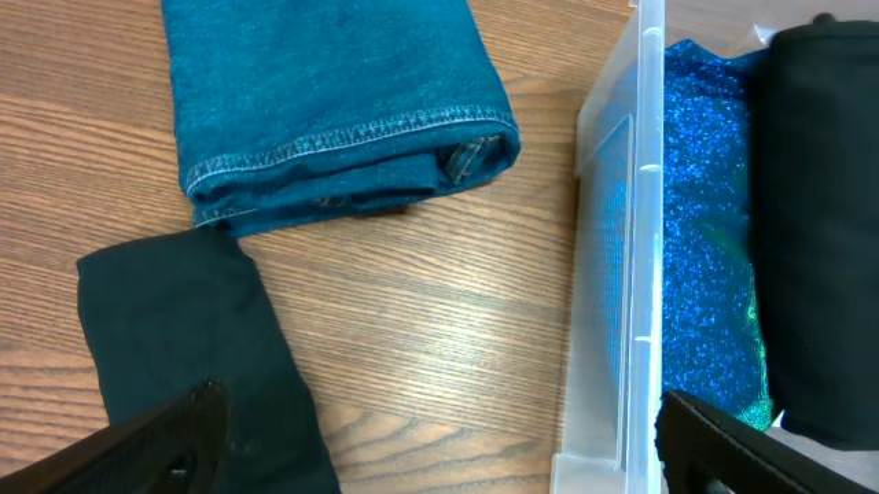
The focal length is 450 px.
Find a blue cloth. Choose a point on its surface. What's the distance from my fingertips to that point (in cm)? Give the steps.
Where the fingertips would meet: pixel (437, 405), depth ≈ 9.5 cm
Blue cloth: pixel (344, 114), depth ≈ 26.7 cm
Ahead = object depth − fingertip depth = 26.7 − 9.5 = 17.2 cm
Right of the fingertips ≈ -5.8 cm
Down from the fingertips ≈ -11.4 cm
Total distance = √(ahead² + right² + down²) = √(17.2² + (-5.8)² + (-11.4)²) = 21.4 cm
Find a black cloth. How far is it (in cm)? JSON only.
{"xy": [181, 330], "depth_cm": 25.5}
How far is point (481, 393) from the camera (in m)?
0.298
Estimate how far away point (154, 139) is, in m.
0.318
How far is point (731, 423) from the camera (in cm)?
7.5
